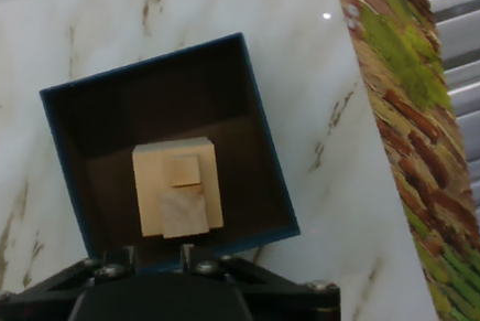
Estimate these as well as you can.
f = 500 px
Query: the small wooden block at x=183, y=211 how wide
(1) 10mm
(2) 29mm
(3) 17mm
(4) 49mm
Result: 2
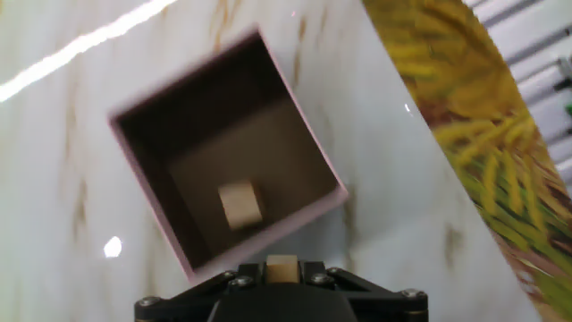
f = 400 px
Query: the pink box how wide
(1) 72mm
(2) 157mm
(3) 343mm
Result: 2
